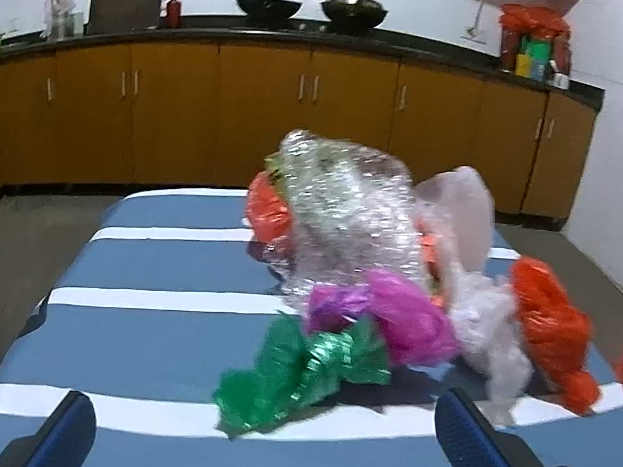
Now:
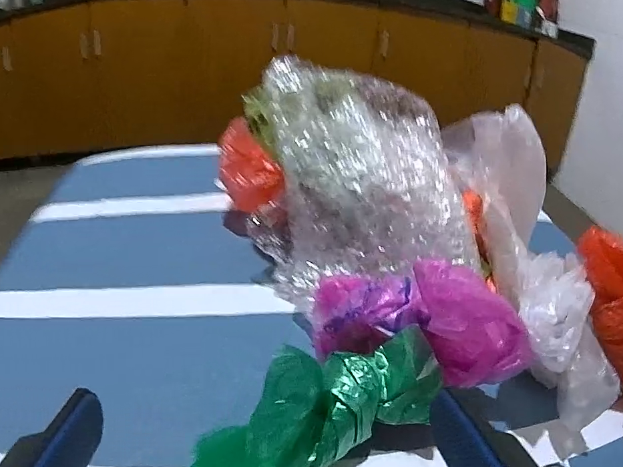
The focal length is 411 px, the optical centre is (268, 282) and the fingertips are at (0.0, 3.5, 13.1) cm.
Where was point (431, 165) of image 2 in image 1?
[397, 211]
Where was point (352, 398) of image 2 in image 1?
[324, 357]
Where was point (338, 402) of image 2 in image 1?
[314, 358]
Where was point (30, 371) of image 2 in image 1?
[98, 341]
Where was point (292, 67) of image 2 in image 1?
[302, 138]
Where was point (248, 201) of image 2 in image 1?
[266, 234]
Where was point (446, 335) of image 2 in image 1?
[391, 323]
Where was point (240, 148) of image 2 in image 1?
[262, 194]
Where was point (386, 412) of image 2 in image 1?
[348, 372]
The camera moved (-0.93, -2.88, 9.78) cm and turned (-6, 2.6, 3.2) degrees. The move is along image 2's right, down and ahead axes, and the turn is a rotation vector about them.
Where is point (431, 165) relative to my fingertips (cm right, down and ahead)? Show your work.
Match in image 1: (397, 211)
Lens distortion: too large to triangulate
Depth ≈ 22.4 cm
Right of the camera ≈ 9.7 cm
Down from the camera ≈ -7.0 cm
From the fingertips = (right, down, depth) - fingertips = (9.7, -7.0, 22.4) - (0.0, 3.5, 13.1) = (9.7, -10.5, 9.3) cm
Between the fingers? no
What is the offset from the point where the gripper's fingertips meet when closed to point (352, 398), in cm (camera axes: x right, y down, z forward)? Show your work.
Match in image 1: (324, 357)
Lens distortion: small
With the camera's turn undone = (324, 357) rotated by (6, -2.6, -3.2) degrees = (307, 310)
Disparity in y = 310 - 398 = -88 px
Pixels from centre = 310 - 282 = 28 px
Depth = (focal length * move down - pixels from centre * move ahead) / disparity = (411 * (-2.88) - 28 * 9.78) / (-88) = (-1183.68 - 273.84) / (-88) = -1457.52 / (-88) = 16.6 cm
Right of the camera ≈ 3.5 cm
Down from the camera ≈ 4.9 cm
From the fingertips = (right, down, depth) - fingertips = (3.5, 4.9, 16.6) - (0.0, 3.5, 13.1) = (3.5, 1.4, 3.5) cm
Between the fingers? no
